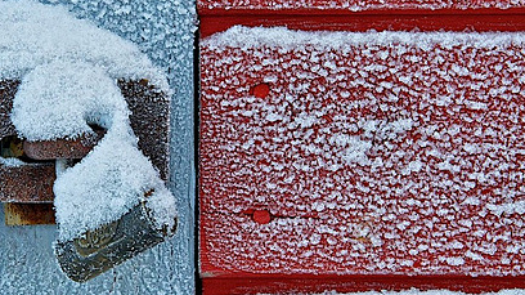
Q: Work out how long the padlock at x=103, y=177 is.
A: About 3in.
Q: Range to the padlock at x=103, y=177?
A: About 17in.
